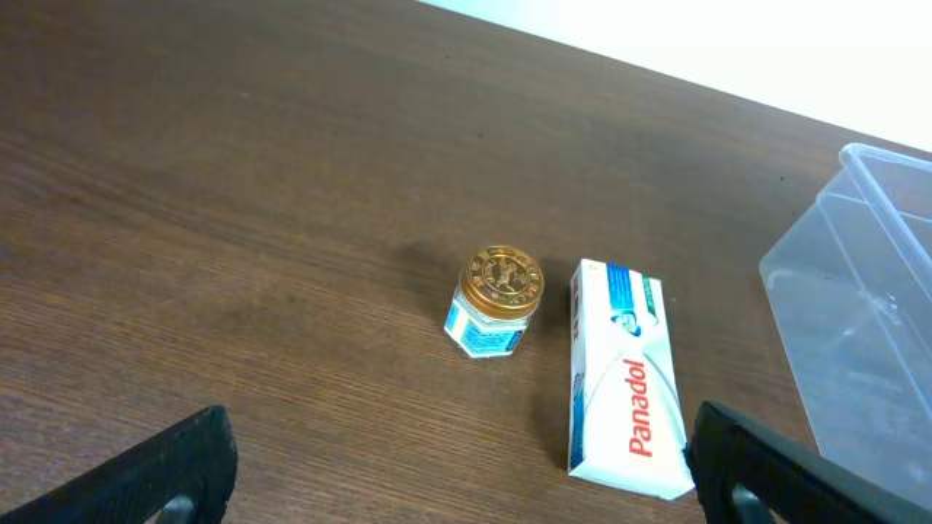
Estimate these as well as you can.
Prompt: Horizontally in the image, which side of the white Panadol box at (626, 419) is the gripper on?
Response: left

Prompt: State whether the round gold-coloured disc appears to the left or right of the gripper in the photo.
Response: right

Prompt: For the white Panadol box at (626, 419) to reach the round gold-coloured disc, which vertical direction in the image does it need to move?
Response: up

